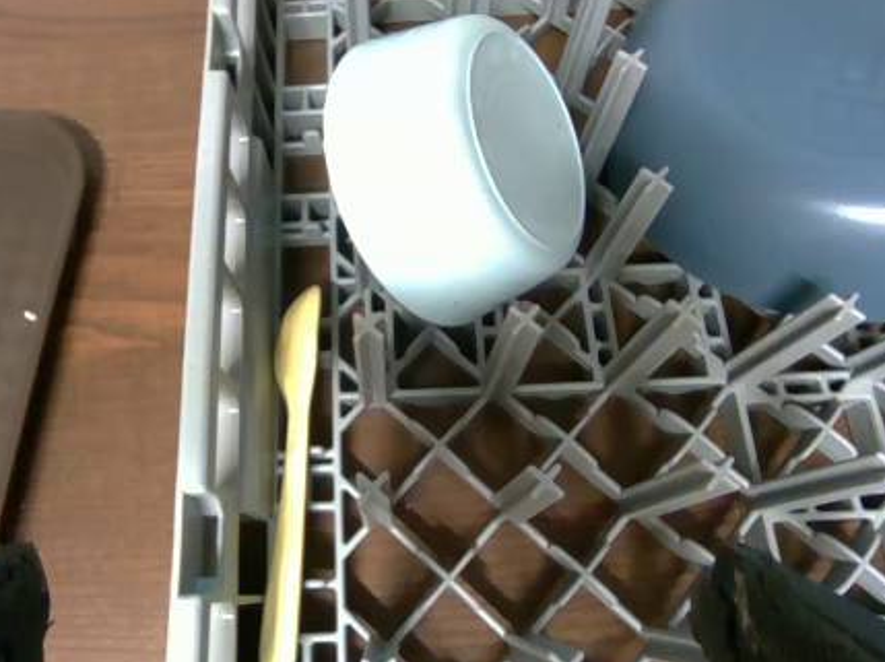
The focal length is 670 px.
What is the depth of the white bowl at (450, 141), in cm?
23.0
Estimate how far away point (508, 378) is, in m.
0.262
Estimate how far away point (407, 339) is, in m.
0.306
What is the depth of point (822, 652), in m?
0.070
